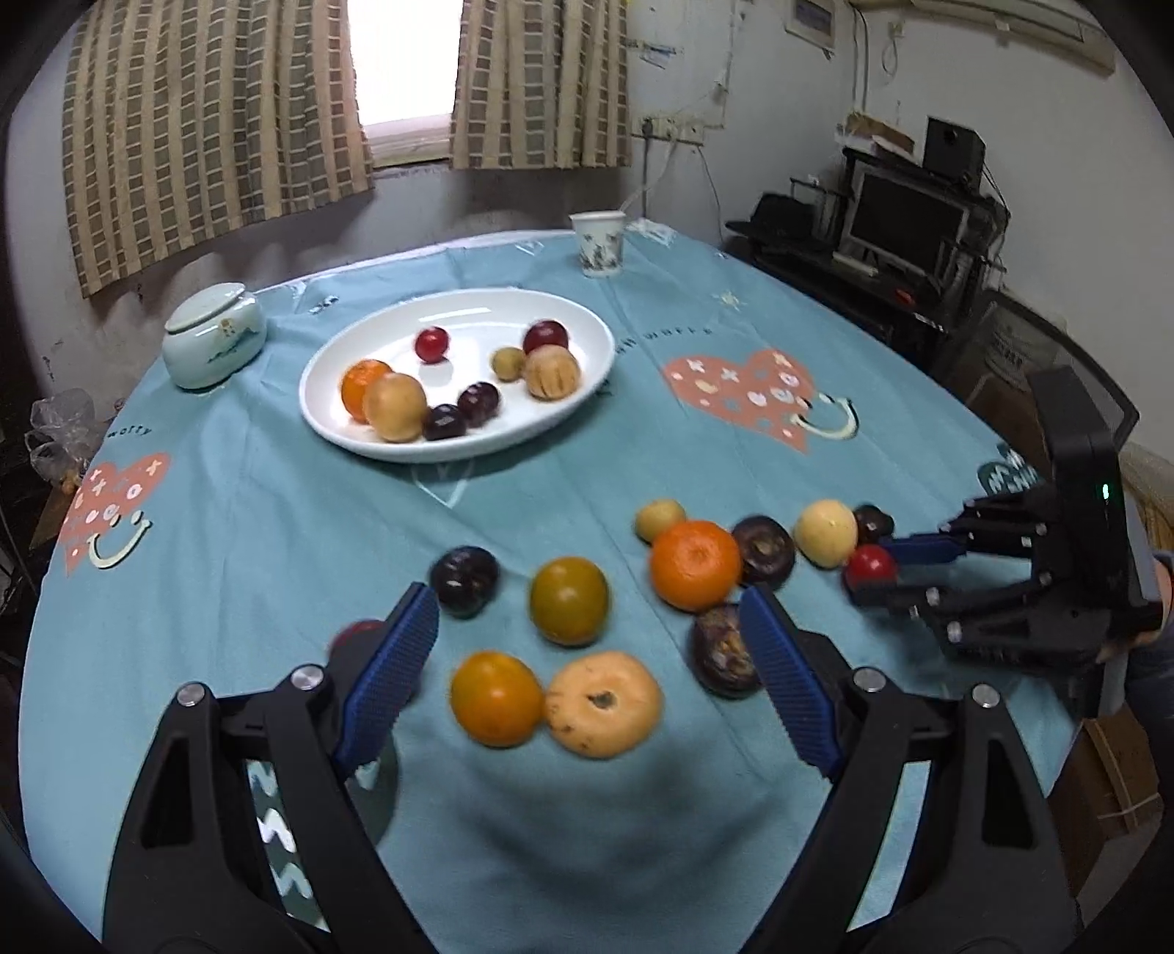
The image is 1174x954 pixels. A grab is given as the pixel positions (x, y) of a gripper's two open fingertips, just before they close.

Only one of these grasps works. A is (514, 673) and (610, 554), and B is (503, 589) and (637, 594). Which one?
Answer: B

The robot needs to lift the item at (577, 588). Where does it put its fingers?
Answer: [[508, 608], [631, 612]]

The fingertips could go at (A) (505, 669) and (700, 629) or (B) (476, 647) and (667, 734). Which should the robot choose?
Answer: B

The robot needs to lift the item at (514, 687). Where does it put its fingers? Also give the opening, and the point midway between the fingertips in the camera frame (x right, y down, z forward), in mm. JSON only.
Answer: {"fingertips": [[451, 732], [665, 697]], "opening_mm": 90, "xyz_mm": [-11, 103, 161]}

